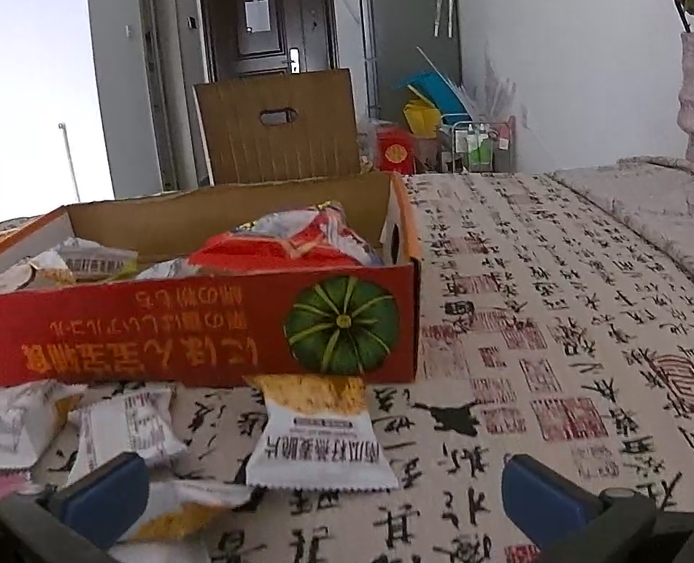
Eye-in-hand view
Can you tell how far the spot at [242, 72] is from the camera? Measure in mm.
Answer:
~4535 mm
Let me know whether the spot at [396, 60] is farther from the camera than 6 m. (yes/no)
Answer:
no
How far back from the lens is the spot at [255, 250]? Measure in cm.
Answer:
~26.8 cm
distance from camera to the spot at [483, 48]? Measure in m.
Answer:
~2.378 m
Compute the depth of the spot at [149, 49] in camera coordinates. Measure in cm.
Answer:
~338.8 cm
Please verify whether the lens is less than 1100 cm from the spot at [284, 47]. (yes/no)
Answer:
yes
